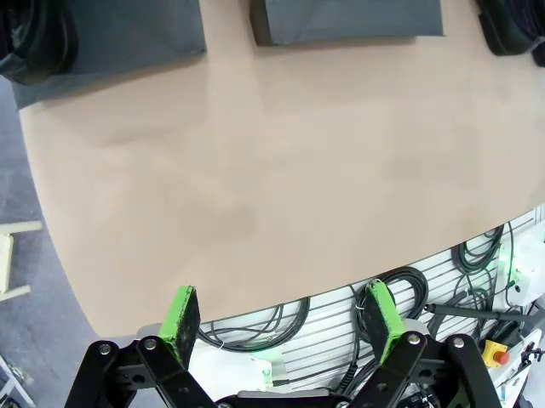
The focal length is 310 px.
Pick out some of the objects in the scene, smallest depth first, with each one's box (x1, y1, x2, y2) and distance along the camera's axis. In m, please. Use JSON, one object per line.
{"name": "dark gray box", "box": [14, 0, 206, 109], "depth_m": 0.232}
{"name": "dark gray box", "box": [250, 0, 443, 46], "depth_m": 0.257}
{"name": "red emergency stop button", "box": [493, 351, 510, 366], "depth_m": 0.601}

